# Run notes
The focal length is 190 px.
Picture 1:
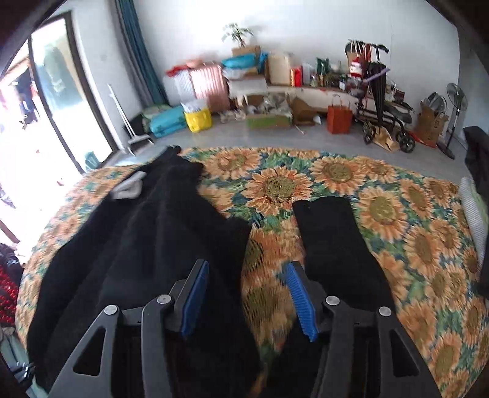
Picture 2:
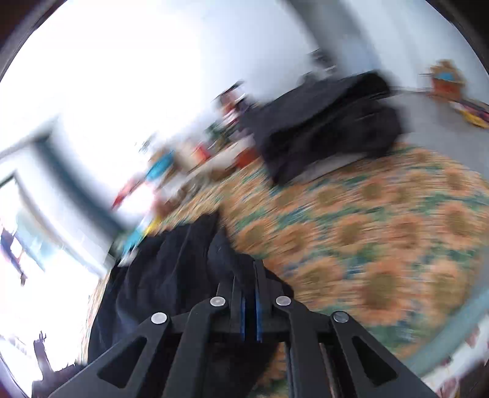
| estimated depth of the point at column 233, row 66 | 6.0 ft |
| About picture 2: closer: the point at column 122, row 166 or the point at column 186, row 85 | the point at column 186, row 85 |
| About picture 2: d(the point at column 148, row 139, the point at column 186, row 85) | 2.9 ft |
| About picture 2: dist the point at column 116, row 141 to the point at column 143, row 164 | 1.8 ft |
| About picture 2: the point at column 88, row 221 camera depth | 7.1 ft |
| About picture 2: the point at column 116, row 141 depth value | 6.7 ft |
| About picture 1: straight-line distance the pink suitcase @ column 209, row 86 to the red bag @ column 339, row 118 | 4.6 ft |
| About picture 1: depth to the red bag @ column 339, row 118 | 4.5 ft |
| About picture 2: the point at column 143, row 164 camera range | 7.6 ft |
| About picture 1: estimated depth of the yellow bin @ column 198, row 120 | 5.8 ft |
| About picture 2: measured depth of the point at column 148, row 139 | 7.1 ft |
